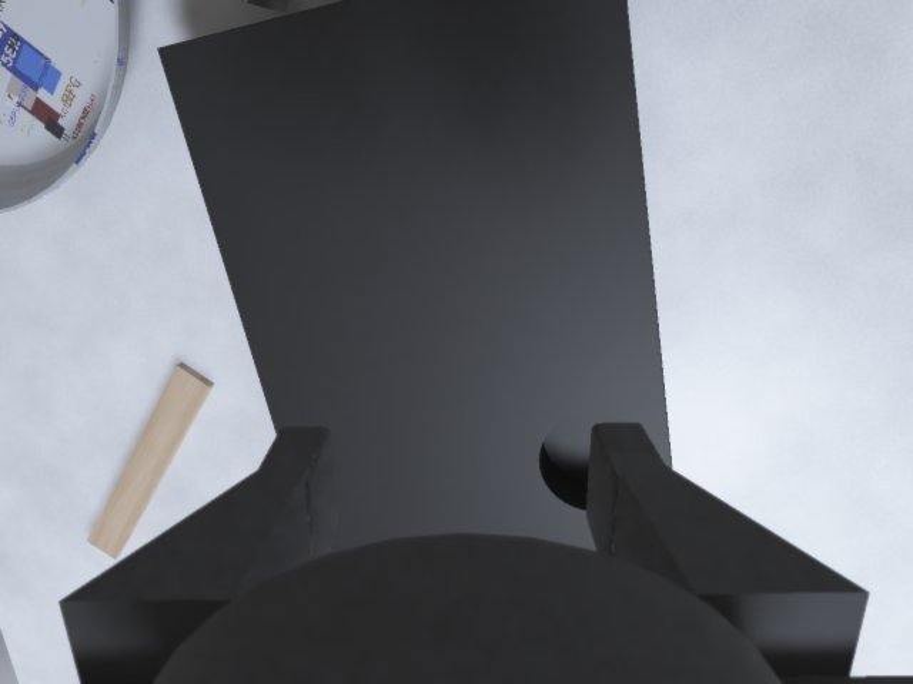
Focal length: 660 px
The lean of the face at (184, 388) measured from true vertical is 90°.
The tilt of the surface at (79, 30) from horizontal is 0°.
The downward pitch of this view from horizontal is 67°.
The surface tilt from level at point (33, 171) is 46°.
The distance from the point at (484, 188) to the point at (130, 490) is 21 centimetres.
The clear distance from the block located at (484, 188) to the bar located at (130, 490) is 4 centimetres.
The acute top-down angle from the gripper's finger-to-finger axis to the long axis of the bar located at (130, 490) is 56°.
